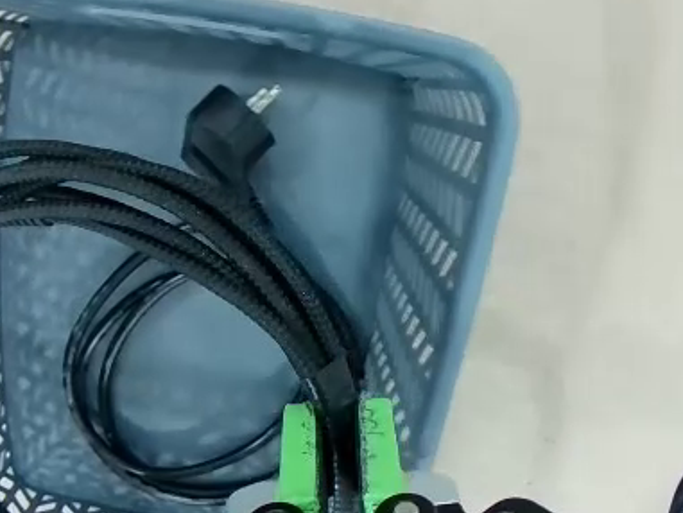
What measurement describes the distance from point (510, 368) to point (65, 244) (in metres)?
0.25

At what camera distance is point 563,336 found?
356mm

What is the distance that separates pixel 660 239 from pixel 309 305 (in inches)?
10.72

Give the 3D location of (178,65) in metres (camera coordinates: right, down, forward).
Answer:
(-0.077, -0.090, 0.292)

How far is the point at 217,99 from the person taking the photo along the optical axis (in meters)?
0.27

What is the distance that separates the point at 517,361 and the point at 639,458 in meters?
0.13

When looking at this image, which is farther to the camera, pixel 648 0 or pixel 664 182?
pixel 664 182

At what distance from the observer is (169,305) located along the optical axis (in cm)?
33.0

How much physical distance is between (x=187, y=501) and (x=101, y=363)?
0.10 metres

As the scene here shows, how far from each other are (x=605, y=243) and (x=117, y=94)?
0.27m

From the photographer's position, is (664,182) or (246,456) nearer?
(664,182)

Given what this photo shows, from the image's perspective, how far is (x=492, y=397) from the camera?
0.36m

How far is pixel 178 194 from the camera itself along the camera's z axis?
5.46 inches

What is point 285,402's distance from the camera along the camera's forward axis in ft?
1.14

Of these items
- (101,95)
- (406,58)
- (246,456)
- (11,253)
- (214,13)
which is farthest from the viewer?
(246,456)

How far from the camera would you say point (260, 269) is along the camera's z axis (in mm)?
144

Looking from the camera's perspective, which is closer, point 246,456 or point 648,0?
point 648,0

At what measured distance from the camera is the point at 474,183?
205 mm

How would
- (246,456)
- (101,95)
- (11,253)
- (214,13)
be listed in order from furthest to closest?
(246,456) > (11,253) > (101,95) > (214,13)

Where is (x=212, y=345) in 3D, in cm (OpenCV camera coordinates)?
(-6.9, 4.7, 33.8)

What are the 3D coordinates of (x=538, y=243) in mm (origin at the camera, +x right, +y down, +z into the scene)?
(106, -7, 337)

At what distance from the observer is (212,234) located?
5.54 inches

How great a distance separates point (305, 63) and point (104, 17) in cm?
9.6
